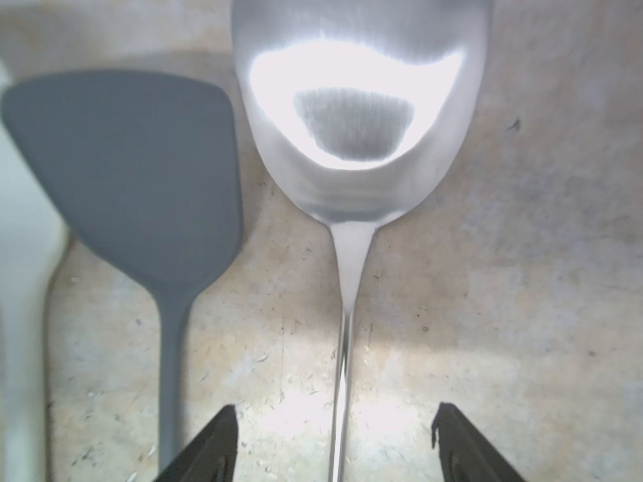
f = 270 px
State whether the spatula located at (x=19, y=273) appears left or right of the gripper. Reply in plain English.
Aligning the TCP with the spatula located at (x=19, y=273) requires a shift to the left.
Still short of the spatula located at (x=19, y=273) after the jaws advance 10 centimeters straight ahead? Yes or no?
no
